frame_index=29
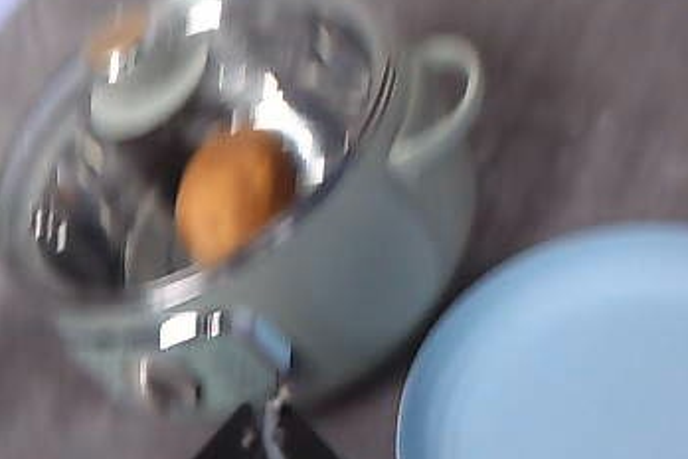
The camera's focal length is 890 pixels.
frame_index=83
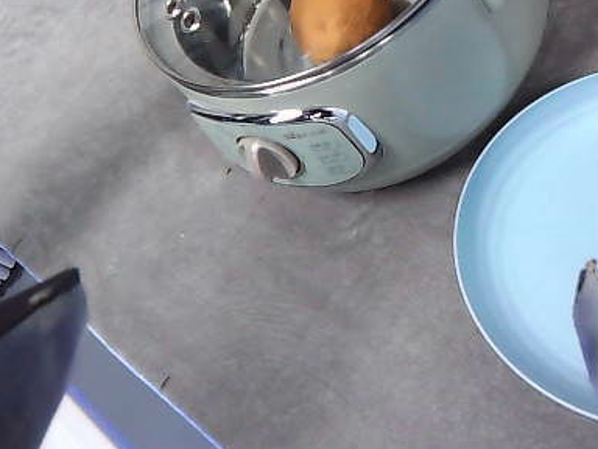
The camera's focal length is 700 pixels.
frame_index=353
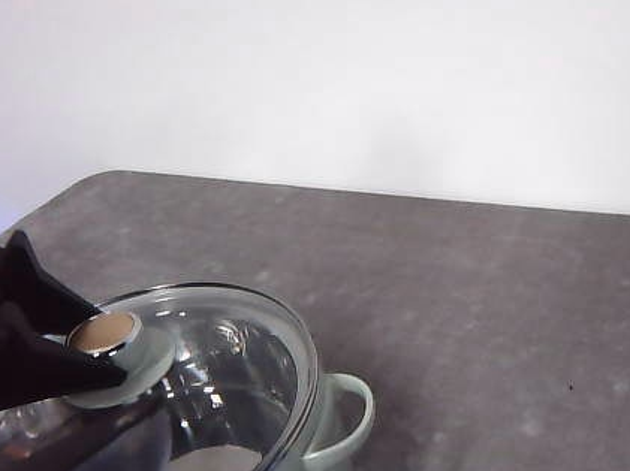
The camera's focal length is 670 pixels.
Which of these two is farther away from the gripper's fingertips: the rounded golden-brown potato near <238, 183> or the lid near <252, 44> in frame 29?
The lid.

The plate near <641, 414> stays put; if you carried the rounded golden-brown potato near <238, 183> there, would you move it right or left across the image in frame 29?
Right.

